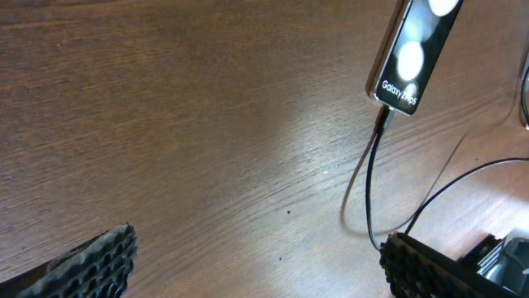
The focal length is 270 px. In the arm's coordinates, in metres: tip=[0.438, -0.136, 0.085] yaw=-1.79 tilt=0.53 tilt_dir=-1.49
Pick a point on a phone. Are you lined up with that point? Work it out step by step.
Phone: pixel (423, 24)
Where the gripper would land: (190, 161)
Offset right in the image ≈ 0.211 m
Offset up in the image ≈ 0.097 m
Image right, in the arm's axes = (cos(yaw), sin(yaw)) = (cos(-1.79), sin(-1.79)) = (-0.217, -0.976)
Image up, in the arm's axes = (-sin(yaw), cos(yaw)) = (0.976, -0.217)
Move = offset right · image right + offset up · image up = 0.211 · (-0.217, -0.976) + 0.097 · (0.976, -0.217) = (0.049, -0.227) m
New position = tip + move = (0.438, -0.136) + (0.049, -0.227) = (0.487, -0.363) m
Distance to move = √(0.049² + (-0.227)²) = 0.232 m
Lined up (within 0.02 m)? 0.232 ≥ 0.02, so no
